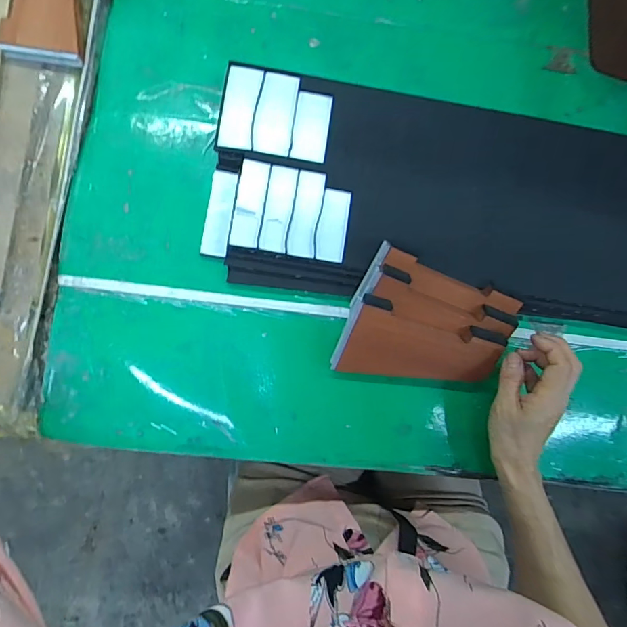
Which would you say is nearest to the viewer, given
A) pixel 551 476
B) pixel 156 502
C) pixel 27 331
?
pixel 27 331

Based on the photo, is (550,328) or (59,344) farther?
(550,328)

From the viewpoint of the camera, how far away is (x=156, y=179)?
0.447 m

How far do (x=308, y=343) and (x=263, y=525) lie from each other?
22.8 cm

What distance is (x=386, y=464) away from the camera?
0.443m

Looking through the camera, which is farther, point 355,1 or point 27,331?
point 355,1

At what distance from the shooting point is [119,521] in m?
1.050

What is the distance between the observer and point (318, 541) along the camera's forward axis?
46.1cm

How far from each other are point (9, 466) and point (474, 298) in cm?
113.6

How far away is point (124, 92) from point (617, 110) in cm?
55.7

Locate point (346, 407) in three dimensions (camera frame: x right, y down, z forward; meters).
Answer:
(0.033, 0.095, 0.438)

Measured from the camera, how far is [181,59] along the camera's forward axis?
46.1 centimetres

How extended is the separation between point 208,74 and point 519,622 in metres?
0.535

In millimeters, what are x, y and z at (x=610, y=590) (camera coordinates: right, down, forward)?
(806, 751, 1167)

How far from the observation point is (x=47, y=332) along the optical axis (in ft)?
1.393

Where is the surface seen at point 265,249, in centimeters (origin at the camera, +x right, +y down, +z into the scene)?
(-4.8, -6.3, 42.5)

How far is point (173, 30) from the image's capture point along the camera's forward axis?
18.28 inches

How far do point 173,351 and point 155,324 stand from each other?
3.2 centimetres

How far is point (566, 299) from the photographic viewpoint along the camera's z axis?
3.123 feet

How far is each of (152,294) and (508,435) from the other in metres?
0.365

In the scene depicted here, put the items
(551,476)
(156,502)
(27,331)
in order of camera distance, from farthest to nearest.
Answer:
(156,502)
(551,476)
(27,331)

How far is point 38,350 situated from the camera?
42.0cm

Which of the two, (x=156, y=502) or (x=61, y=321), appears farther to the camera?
(x=156, y=502)
